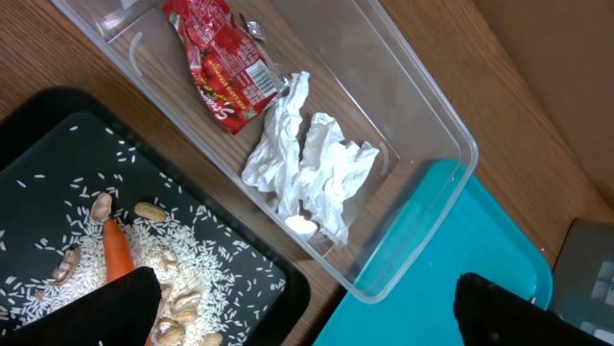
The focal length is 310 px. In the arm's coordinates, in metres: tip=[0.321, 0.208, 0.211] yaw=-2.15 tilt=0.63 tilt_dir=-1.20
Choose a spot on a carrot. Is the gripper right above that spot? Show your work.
Carrot: pixel (118, 259)
Spot straight below the gripper: (216, 218)
Offset right in the picture ≈ -0.077 m
Offset up in the picture ≈ -0.028 m
Picture right, in the arm's axes = (cos(yaw), sin(yaw)) = (cos(-2.15), sin(-2.15)) = (-0.547, -0.837)
Picture up, in the arm's axes = (-sin(yaw), cos(yaw)) = (0.837, -0.547)
Move = offset right × picture right + offset up × picture up = -0.077 × (-0.547, -0.837) + (-0.028) × (0.837, -0.547) = (0.019, 0.080) m
New position = tip + move = (0.321, 0.208) + (0.019, 0.080) = (0.340, 0.288) m
Distance to move = √(0.019² + 0.080²) = 0.082 m
Lined up (within 0.02 m)? 0.082 ≥ 0.02, so no
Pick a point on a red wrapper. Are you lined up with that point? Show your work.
Red wrapper: pixel (231, 73)
Spot straight below the gripper: (216, 218)
Offset right in the picture ≈ 0.007 m
Offset up in the picture ≈ 0.131 m
Picture right, in the arm's axes = (cos(yaw), sin(yaw)) = (cos(-2.15), sin(-2.15)) = (-0.547, -0.837)
Picture up, in the arm's axes = (-sin(yaw), cos(yaw)) = (0.837, -0.547)
Move = offset right × picture right + offset up × picture up = 0.007 × (-0.547, -0.837) + 0.131 × (0.837, -0.547) = (0.106, -0.078) m
New position = tip + move = (0.321, 0.208) + (0.106, -0.078) = (0.427, 0.130) m
Distance to move = √(0.106² + (-0.078)²) = 0.132 m
Lined up (within 0.02 m)? 0.132 ≥ 0.02, so no
